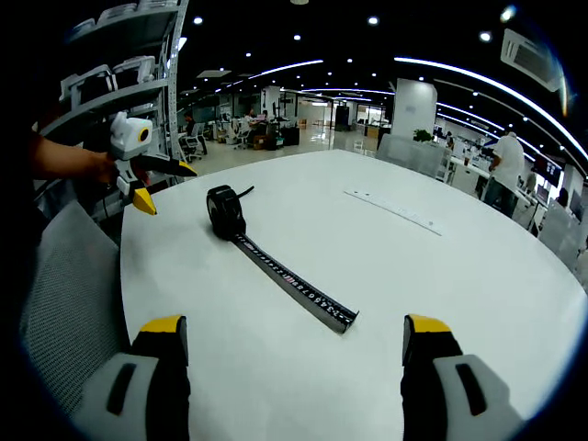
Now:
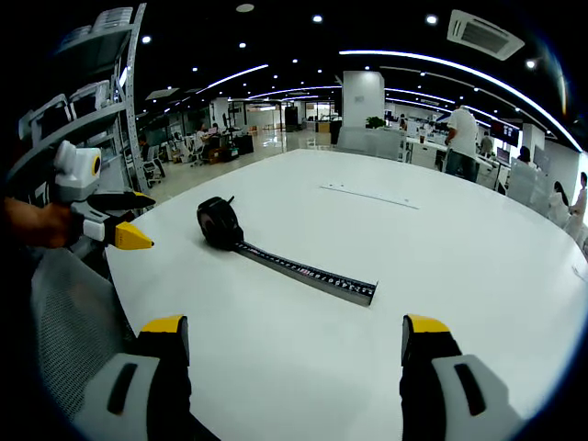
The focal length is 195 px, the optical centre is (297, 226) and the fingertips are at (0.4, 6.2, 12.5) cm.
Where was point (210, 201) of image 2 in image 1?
[219, 189]
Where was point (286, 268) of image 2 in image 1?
[273, 271]
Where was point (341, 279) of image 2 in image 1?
[322, 297]
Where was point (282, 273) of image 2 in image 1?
[268, 275]
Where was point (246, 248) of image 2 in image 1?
[244, 241]
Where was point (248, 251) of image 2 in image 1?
[244, 245]
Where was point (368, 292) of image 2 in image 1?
[346, 320]
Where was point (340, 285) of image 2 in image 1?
[319, 303]
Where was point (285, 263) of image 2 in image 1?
[274, 265]
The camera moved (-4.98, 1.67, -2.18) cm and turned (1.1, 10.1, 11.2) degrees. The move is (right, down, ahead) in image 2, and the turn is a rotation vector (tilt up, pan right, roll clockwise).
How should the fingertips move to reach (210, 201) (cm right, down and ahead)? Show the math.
Match in image 1: (219, 189)
Lens distortion: small
Corrected for the turn = (219, 189) rotated by (-1.1, -10.1, -11.2) degrees = (170, 210)
Disparity in x = 170 - 210 = -40 px
Pixels from centre = 170 - 297 = -127 px
Depth = (focal length * move right - pixels from centre * move ahead) / disparity = (195 * (-4.98) - (-127) * (-2.18)) / (-40) = (-971.1 - 276.86) / (-40) = -1247.96 / (-40) = 31.2 cm
Right of the camera ~ -15.1 cm
Down from the camera ~ -4.3 cm
Offset = (right, down, depth) - fingertips = (-15.1, -4.3, 31.2) - (0.4, 6.2, 12.5) = (-15.5, -10.5, 18.7) cm
Between the fingers? no
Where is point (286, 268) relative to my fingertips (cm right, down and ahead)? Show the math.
Match in image 1: (273, 271)
Lens distortion: small
Corrected for the turn = (273, 271) rotated by (-1.1, -10.1, -11.2) degrees = (247, 284)
Disparity in x = 247 - 286 = -39 px
Pixels from centre = 247 - 297 = -50 px
Depth = (focal length * move right - pixels from centre * move ahead) / disparity = (195 * (-4.98) - (-50) * (-2.18)) / (-39) = (-971.1 - 109) / (-39) = -1080.1 / (-39) = 27.7 cm
Right of the camera ~ -1.7 cm
Down from the camera ~ 6.1 cm
Offset = (right, down, depth) - fingertips = (-1.7, 6.1, 27.7) - (0.4, 6.2, 12.5) = (-2.1, -0.1, 15.2) cm
Between the fingers? no
